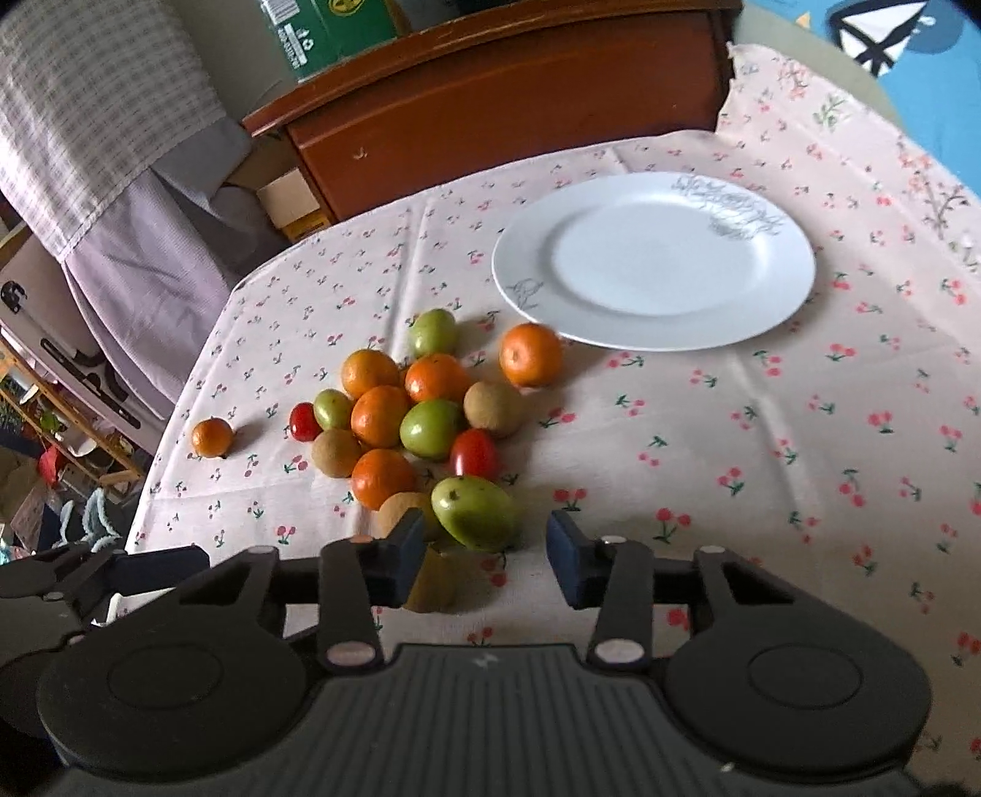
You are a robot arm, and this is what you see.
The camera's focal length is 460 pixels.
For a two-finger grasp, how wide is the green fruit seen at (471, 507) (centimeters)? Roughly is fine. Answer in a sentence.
Measured across, the green fruit seen at (471, 507) comes to 4 centimeters.
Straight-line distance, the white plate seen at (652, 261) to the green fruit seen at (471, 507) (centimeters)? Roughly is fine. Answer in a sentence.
The Euclidean distance from the white plate seen at (652, 261) to the green fruit seen at (471, 507) measures 19 centimeters.
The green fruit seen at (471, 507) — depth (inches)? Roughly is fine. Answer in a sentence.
From the lens, the green fruit seen at (471, 507) is about 7 inches away.
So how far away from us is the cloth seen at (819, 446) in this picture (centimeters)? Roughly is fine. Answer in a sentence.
Looking through the camera, the cloth seen at (819, 446) is about 16 centimeters away.
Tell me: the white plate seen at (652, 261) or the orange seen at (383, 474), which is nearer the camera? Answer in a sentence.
In the comparison between the white plate seen at (652, 261) and the orange seen at (383, 474), the closer to the camera is the orange.
